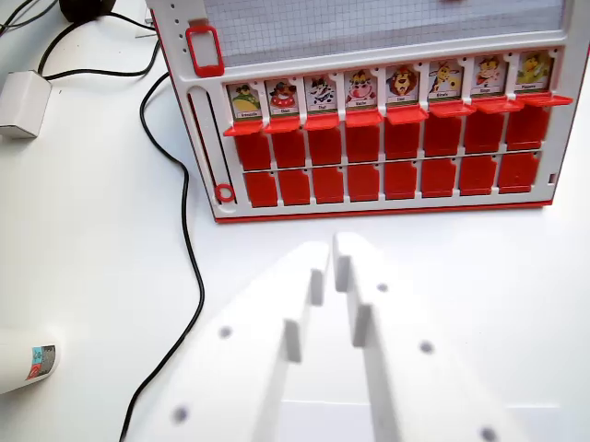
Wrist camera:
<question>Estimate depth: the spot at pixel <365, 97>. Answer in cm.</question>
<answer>25.6 centimetres</answer>
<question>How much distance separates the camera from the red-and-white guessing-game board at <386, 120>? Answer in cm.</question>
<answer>25.6 centimetres</answer>
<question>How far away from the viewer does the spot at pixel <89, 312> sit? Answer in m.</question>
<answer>0.317 metres</answer>
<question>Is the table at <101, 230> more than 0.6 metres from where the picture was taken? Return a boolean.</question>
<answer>false</answer>
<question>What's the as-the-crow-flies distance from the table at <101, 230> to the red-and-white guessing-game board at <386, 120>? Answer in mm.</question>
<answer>307 millimetres</answer>
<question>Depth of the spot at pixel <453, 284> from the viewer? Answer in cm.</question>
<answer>27.8 centimetres</answer>
